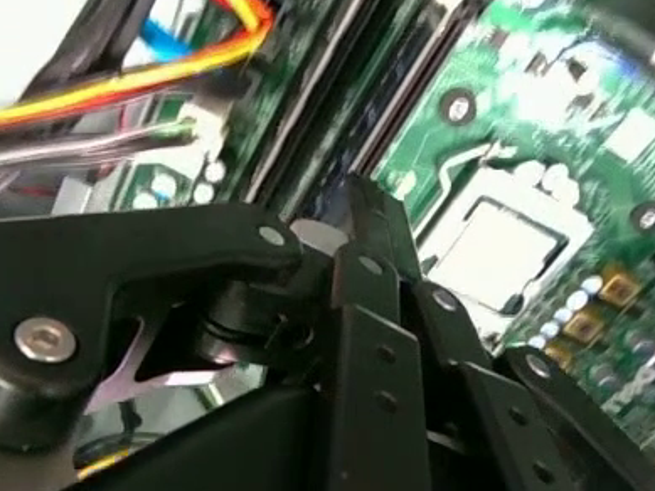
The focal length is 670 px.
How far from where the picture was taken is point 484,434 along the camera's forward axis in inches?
3.57

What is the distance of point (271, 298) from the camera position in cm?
11.3

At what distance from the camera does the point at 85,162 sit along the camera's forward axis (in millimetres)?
167

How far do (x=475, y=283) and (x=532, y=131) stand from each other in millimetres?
54

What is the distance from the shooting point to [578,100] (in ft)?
0.66

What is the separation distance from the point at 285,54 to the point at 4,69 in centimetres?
9.9

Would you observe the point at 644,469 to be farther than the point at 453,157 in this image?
No

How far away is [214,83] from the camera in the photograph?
168mm

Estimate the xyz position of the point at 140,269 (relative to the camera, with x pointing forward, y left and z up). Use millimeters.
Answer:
(92, 26, -3)

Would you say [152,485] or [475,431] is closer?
[152,485]

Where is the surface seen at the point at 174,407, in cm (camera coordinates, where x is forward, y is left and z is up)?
(28.8, 6.7, -7.1)

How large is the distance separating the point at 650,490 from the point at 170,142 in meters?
0.14

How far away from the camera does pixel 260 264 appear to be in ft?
0.37

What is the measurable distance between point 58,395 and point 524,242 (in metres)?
0.18

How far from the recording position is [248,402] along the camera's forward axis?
0.09 metres

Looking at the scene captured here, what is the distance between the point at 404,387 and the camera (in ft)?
0.29

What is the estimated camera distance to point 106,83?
6.08 inches

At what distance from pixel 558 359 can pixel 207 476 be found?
19.9 centimetres

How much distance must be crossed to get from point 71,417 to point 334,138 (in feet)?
0.48

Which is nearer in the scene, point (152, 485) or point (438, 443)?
point (152, 485)

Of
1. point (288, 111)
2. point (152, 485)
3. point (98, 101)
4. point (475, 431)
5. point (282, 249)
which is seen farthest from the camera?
point (288, 111)

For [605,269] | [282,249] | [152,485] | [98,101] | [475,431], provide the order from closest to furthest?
[152,485] → [475,431] → [282,249] → [98,101] → [605,269]

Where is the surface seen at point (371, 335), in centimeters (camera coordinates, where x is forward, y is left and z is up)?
(9.7, -0.6, -1.3)
